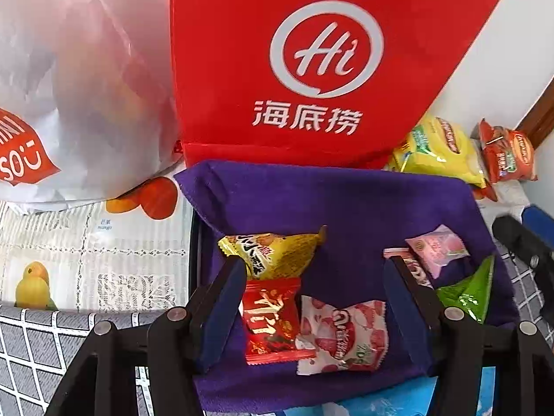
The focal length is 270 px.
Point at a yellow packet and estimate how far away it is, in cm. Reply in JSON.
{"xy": [271, 255], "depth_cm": 19.3}
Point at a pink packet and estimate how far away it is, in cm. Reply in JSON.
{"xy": [438, 247], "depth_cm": 27.1}
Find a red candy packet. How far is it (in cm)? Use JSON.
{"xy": [269, 311], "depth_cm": 17.6}
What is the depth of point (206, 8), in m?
0.131
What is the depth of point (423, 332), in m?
0.069
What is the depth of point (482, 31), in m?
0.300
